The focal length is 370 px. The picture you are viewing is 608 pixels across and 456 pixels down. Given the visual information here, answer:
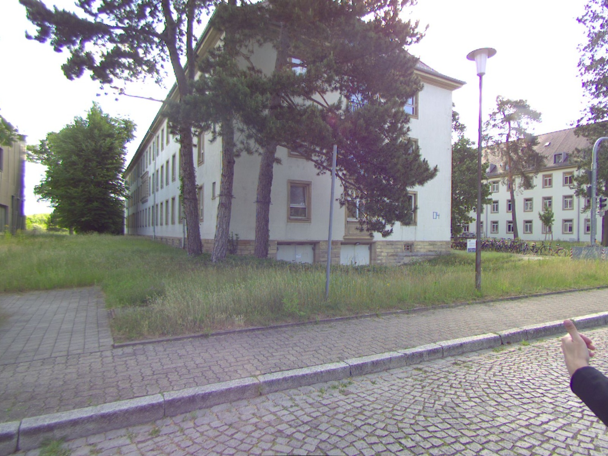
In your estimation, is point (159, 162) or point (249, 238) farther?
point (159, 162)

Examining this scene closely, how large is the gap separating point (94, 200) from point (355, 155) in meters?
38.9

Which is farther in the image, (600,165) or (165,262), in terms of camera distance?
(600,165)

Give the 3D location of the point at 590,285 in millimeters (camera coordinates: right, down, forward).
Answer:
(7873, 1530, 10223)

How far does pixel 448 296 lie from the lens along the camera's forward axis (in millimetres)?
7738

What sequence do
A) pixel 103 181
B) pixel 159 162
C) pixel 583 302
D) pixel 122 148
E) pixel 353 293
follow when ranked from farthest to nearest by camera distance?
pixel 122 148 → pixel 103 181 → pixel 159 162 → pixel 583 302 → pixel 353 293

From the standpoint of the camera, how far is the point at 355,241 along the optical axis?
76.3 ft

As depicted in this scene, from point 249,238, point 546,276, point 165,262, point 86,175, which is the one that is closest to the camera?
point 546,276

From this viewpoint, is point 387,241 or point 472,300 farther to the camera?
point 387,241

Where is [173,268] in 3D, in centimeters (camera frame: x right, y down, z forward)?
(-399, 119, 1144)

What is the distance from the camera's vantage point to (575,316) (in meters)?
6.81

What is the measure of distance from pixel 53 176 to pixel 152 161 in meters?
15.4

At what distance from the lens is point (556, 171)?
2275 inches

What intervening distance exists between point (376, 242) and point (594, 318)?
16630mm

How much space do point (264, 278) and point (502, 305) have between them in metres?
4.86

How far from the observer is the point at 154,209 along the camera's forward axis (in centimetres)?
3940

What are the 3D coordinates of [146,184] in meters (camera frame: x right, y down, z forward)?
(-18.63, -4.98, 44.58)

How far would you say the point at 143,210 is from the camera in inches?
1873

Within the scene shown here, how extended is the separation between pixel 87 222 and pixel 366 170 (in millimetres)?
42618

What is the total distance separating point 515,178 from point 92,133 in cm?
6373

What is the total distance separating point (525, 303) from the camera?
7.73m

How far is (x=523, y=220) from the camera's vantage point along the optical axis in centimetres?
6235

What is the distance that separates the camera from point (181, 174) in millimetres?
15005
